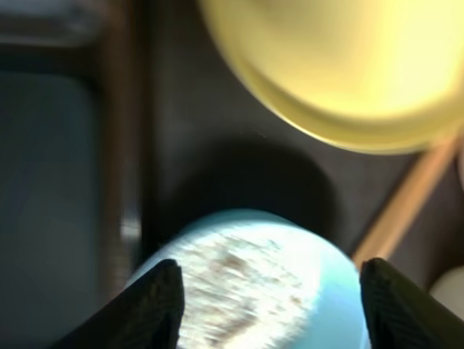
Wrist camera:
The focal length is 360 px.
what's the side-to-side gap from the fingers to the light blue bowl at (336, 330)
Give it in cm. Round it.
4 cm right.
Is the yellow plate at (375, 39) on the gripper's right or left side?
Right.
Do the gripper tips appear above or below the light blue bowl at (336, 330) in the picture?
Above.
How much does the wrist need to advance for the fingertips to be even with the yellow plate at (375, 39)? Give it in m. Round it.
0.13 m.
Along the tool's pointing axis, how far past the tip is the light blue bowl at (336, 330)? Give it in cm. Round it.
6 cm.
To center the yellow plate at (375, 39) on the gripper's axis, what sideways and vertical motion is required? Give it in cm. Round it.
6 cm right / 4 cm up.
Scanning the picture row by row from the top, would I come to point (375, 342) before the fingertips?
No.
